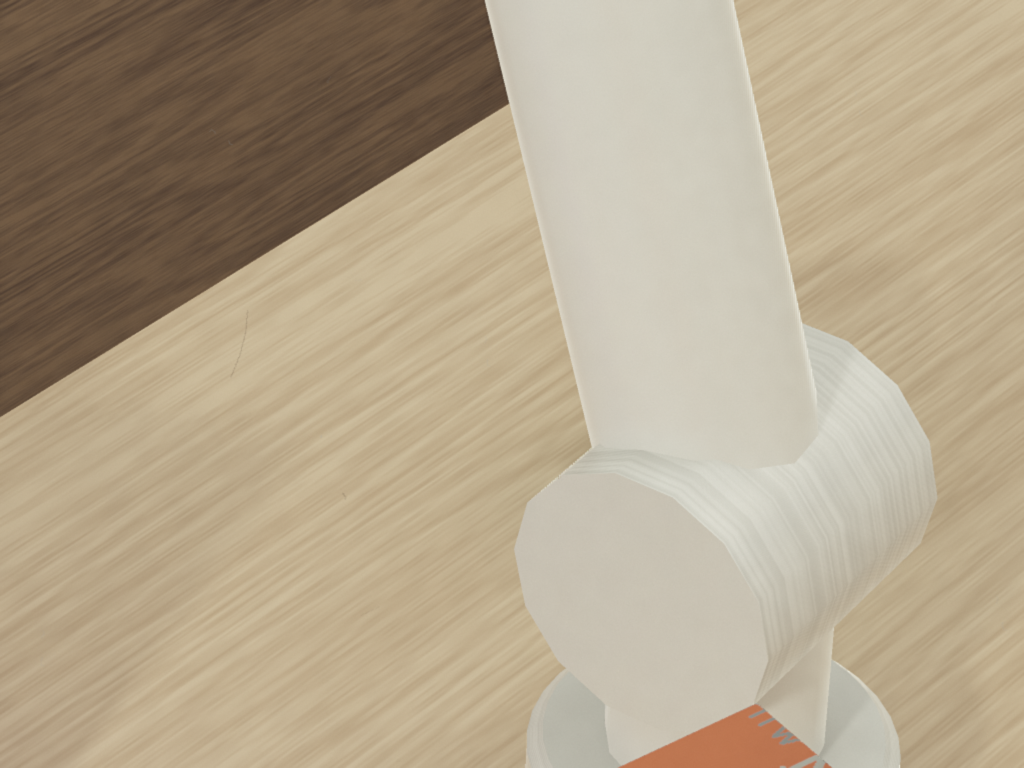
> If you measured from the camera, would the spot at (601, 613) or the spot at (495, 70) be closer?
The spot at (601, 613).
> What's the camera depth reading for the spot at (654, 462) in cm? A rough figure will do.
102 cm.
> Find the depth of the spot at (934, 528). Measure in cm. A rough figure will do.
123 cm.
> how far away is the spot at (614, 637) from the camera in this shot
Measure in cm. A rough figure will do.
105 cm.
